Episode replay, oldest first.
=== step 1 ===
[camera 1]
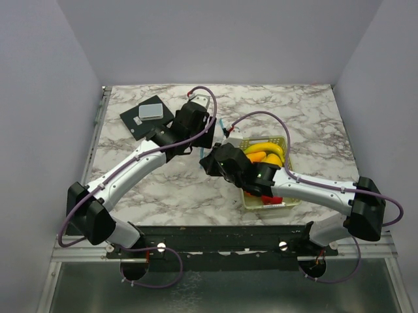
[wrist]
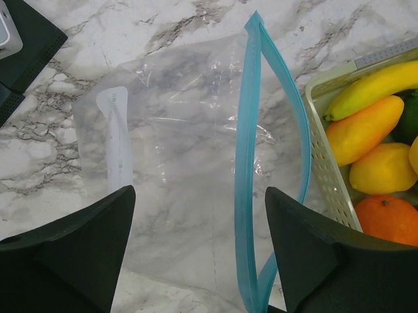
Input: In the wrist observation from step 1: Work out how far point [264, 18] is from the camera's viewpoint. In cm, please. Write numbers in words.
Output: Thirty-six centimetres.
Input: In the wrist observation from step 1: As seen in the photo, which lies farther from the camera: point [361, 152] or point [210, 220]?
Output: Point [210, 220].
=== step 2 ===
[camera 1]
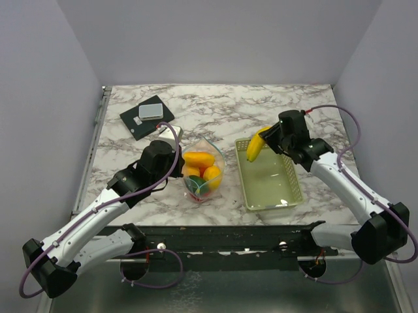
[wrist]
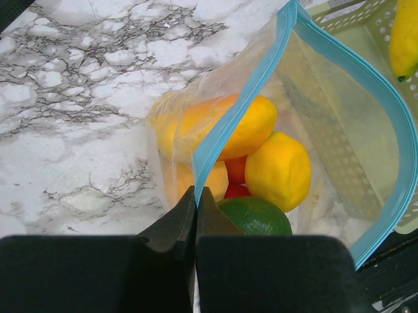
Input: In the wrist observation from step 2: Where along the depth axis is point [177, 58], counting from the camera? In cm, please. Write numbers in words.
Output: Thirty-six centimetres.
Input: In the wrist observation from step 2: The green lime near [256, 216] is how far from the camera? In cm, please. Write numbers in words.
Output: Twenty-one centimetres.
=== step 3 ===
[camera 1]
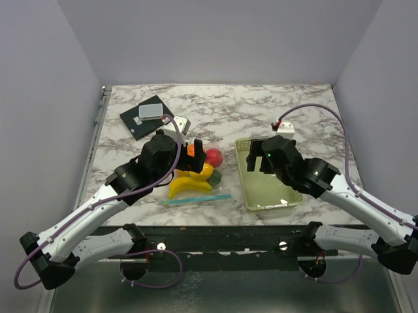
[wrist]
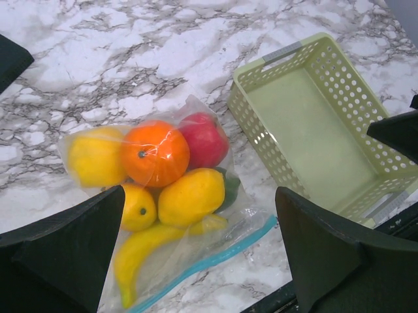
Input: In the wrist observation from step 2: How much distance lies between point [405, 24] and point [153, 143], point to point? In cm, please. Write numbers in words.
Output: Twenty-nine centimetres.
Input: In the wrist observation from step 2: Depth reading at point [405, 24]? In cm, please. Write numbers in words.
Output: Twenty-three centimetres.
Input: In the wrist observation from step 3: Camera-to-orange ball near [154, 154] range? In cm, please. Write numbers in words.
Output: Twenty-six centimetres.
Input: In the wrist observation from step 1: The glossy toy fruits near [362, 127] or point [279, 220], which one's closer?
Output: Point [279, 220].
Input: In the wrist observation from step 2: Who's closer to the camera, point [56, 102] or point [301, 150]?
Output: Point [301, 150].
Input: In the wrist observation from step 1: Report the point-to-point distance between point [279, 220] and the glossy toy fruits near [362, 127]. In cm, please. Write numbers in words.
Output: Twenty-four centimetres.
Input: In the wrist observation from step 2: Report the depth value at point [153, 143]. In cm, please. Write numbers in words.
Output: Thirty-four centimetres.
